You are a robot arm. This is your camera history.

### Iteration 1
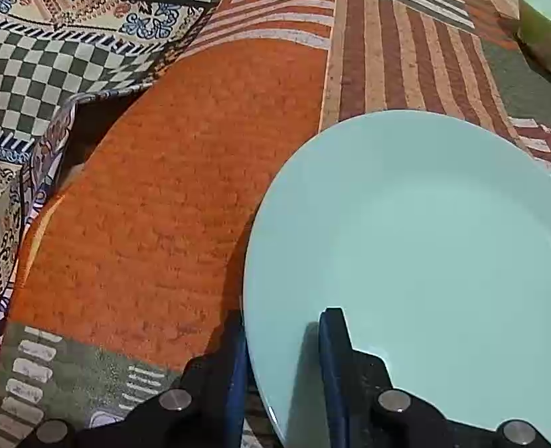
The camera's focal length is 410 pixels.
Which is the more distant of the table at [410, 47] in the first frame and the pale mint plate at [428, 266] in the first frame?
The table, it's more distant.

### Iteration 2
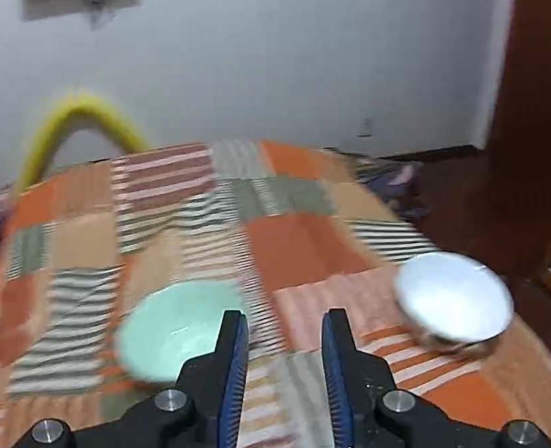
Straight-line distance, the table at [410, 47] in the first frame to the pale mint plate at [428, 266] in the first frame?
16.3cm

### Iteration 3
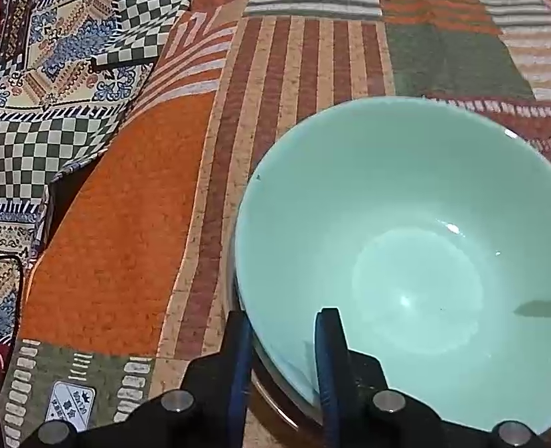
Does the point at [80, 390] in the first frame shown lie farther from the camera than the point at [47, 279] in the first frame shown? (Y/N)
N
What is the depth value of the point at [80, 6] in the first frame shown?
Estimated at 32.0cm.
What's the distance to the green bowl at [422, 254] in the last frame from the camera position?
Somewhere near 17.6cm.
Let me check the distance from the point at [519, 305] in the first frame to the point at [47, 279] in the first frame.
Looks like 18.0cm.
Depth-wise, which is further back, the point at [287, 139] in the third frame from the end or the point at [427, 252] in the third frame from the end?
Probably the point at [287, 139] in the third frame from the end.
